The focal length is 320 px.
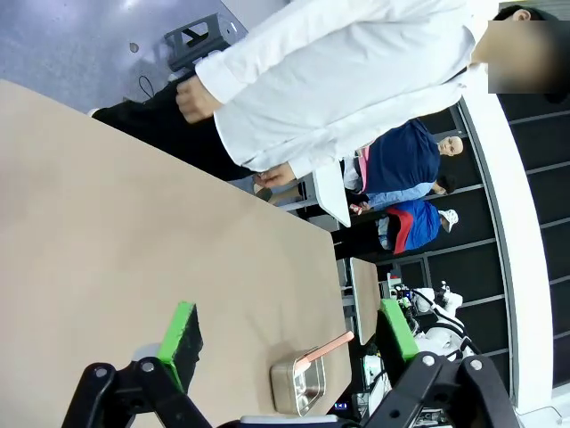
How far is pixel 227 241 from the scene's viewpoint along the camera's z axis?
22.37 inches

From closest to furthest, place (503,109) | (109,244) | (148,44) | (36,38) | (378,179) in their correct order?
(109,244) → (36,38) → (148,44) → (378,179) → (503,109)

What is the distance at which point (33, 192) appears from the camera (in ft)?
0.817

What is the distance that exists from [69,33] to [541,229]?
5.645 meters

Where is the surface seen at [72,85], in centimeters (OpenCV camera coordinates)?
(-98.6, -62.3, 119.0)

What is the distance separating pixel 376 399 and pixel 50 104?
7.970ft

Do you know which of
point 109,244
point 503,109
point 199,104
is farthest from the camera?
point 503,109

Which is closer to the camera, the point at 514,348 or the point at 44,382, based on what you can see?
the point at 44,382

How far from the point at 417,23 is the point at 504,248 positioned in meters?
4.624

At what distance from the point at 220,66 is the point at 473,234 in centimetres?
487.6

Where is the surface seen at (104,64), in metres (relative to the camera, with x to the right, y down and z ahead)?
(-0.951, -0.816, 1.394)

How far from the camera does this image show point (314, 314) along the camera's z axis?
2.979ft

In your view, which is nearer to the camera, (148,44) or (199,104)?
(199,104)

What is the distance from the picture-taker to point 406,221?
2990 millimetres

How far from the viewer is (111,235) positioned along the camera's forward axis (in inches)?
13.27

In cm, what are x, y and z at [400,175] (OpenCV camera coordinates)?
(83.8, -31.5, 221.8)

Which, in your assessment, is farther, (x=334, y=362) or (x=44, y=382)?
(x=334, y=362)

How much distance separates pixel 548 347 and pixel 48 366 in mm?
5348

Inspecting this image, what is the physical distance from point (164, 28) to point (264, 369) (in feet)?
7.436

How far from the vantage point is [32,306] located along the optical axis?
225 millimetres

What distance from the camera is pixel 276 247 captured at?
757mm

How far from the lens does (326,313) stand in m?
1.002

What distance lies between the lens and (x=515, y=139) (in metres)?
4.086
